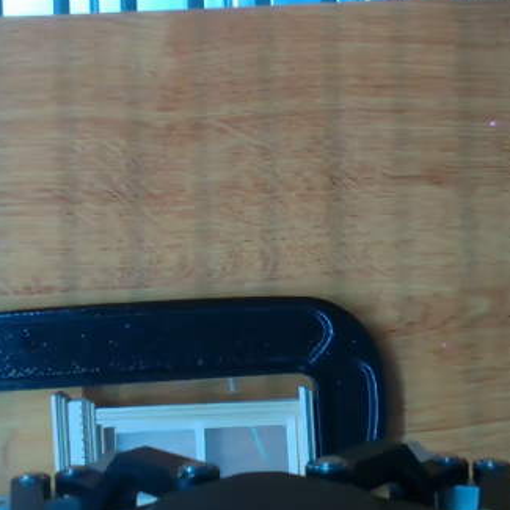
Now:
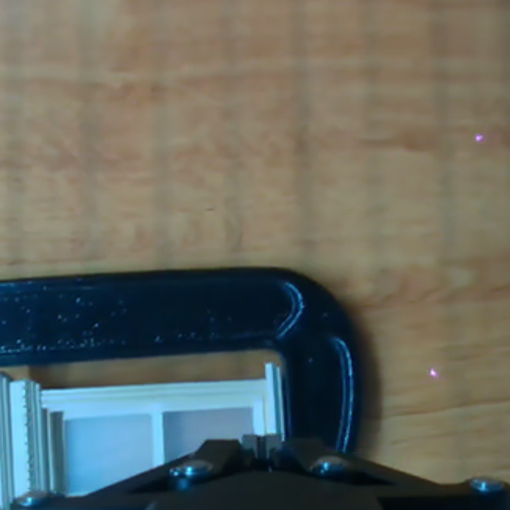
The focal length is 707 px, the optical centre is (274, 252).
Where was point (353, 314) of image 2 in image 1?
[379, 339]
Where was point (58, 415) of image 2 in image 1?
[110, 430]
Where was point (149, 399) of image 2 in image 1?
[193, 417]
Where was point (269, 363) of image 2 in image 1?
[302, 385]
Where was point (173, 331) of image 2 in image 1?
[214, 356]
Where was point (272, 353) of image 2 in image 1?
[304, 377]
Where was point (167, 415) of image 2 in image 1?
[208, 431]
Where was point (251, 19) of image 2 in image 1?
[287, 60]
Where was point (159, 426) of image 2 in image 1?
[201, 440]
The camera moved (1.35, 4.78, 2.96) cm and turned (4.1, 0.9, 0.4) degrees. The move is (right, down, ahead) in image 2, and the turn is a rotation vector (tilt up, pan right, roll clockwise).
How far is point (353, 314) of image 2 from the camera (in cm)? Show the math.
Match in image 1: (379, 339)
Lens distortion: small
Without the rotation = (379, 339) rotated by (-4.1, -0.9, -0.4) degrees = (370, 390)
Disparity in y = 390 - 314 = 76 px
Pixels from centre = 390 - 252 = 138 px
Depth = (focal length * move down - pixels from centre * move ahead) / disparity = (707 * 4.78 - 138 * 2.96) / 76 = (3379.46 - 408.48) / 76 = 2970.98 / 76 = 39.1 cm
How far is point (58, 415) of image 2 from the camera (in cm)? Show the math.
Match in image 1: (110, 430)
Lens distortion: small
Without the rotation = (110, 430) rotated by (-4.1, -0.9, -0.4) degrees = (96, 487)
Disparity in y = 487 - 415 = 72 px
Pixels from centre = 487 - 252 = 235 px
Depth = (focal length * move down - pixels from centre * move ahead) / disparity = (707 * 4.78 - 235 * 2.96) / 72 = (3379.46 - 695.6) / 72 = 2683.86 / 72 = 37.3 cm
